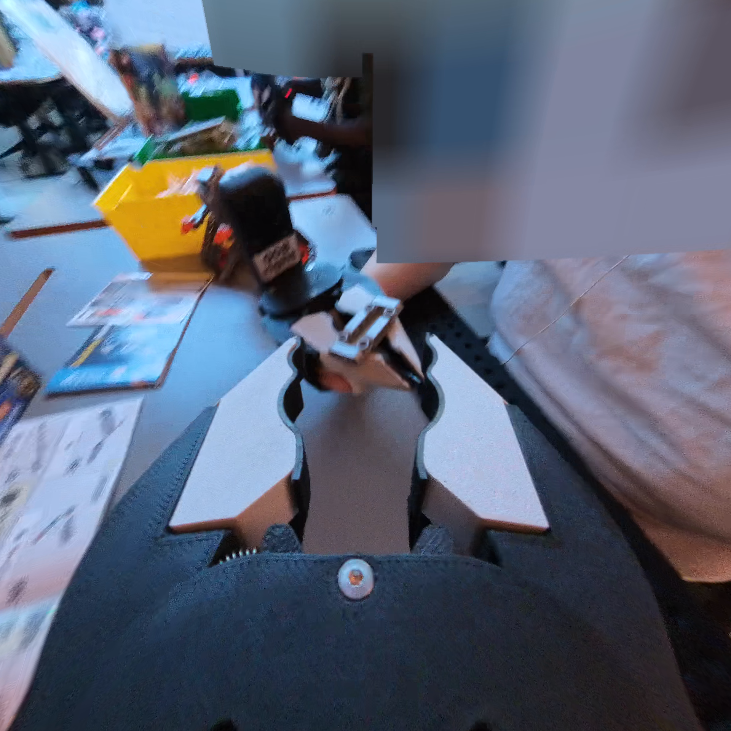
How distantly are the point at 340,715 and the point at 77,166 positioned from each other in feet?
3.978

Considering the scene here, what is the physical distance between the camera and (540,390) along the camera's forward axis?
319mm

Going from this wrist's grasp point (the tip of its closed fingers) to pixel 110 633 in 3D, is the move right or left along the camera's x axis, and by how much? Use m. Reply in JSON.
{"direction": "left", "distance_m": 0.039}

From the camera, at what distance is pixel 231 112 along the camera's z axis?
4.438 feet

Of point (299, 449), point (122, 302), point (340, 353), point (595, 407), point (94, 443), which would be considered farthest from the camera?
point (122, 302)

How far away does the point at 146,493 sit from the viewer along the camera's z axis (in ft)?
0.223

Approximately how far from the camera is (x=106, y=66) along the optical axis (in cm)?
105.7

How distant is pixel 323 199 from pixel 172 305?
0.465 metres

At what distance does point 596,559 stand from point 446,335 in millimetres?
337

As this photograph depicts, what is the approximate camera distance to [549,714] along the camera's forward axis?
0.038 m

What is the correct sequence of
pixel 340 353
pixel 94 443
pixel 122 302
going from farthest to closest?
1. pixel 122 302
2. pixel 94 443
3. pixel 340 353

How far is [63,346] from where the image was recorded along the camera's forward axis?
15.99 inches

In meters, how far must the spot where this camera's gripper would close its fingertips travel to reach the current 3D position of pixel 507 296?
0.270

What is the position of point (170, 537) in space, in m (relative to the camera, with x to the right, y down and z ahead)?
(-0.038, 0.034, 0.060)

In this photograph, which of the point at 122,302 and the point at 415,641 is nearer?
the point at 415,641

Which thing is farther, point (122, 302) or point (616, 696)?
point (122, 302)

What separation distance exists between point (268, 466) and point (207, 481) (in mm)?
14

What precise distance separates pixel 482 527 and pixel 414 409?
0.273m

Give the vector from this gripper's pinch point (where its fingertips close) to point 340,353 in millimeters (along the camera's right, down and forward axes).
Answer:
(-14, 7, 35)

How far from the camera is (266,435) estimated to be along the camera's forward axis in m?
0.082

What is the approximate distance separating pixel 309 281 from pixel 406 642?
246 millimetres

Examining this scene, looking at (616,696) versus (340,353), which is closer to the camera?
(616,696)

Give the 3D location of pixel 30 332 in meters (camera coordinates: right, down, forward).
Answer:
(-0.467, -0.046, 0.428)

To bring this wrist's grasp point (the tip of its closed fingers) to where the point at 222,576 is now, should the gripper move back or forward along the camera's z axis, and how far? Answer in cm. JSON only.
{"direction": "back", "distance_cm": 10.2}

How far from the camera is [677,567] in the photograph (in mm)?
290

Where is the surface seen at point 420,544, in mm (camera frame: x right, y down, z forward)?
(10, 34, 58)

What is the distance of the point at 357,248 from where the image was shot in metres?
0.576
